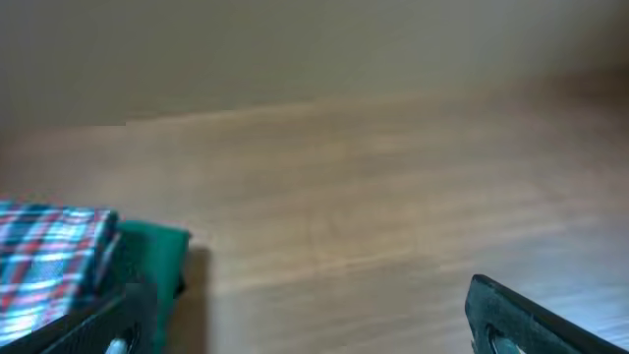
Compute the depth of the plaid cloth in camera coordinates. Roughly is fine. Say it as you would aloud.
Answer:
Twenty-four centimetres
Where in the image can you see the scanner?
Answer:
Not in view
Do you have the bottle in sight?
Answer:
Nope
Which is more close to camera, point [404, 253] or point [328, 98]?
Answer:
Point [404, 253]
In this image, which is closer: point [572, 112] or point [51, 299]?
Answer:
Point [51, 299]
